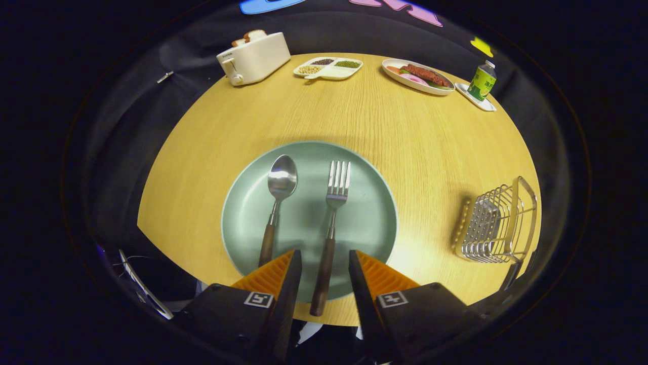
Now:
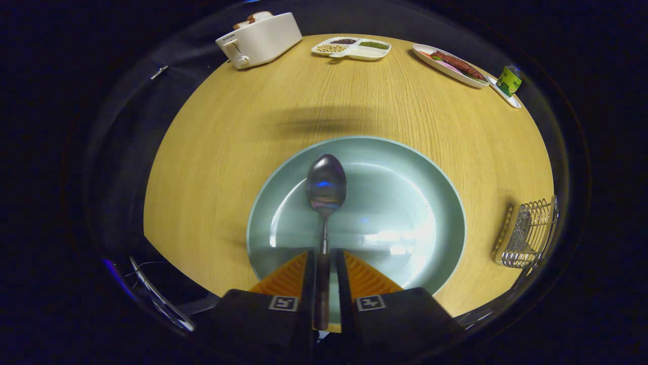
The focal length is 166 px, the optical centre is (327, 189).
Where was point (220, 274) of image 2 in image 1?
[199, 253]
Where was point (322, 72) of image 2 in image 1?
[297, 92]
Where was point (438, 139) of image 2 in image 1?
[382, 142]
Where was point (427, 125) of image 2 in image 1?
[374, 132]
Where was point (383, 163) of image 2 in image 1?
[327, 161]
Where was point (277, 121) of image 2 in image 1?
[256, 132]
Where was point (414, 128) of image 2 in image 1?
[361, 135]
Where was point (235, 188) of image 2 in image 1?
[220, 182]
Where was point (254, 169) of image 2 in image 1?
[236, 167]
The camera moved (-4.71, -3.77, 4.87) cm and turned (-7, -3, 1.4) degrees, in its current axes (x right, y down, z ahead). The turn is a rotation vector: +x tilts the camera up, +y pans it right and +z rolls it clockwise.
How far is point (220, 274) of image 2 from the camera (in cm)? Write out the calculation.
In image 1: (199, 253)
Lens distortion: too large to triangulate
Estimated depth ~ 17.7 cm
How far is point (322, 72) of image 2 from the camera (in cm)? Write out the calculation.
In image 1: (297, 92)
Lens distortion: too large to triangulate
Estimated depth ~ 22.1 cm
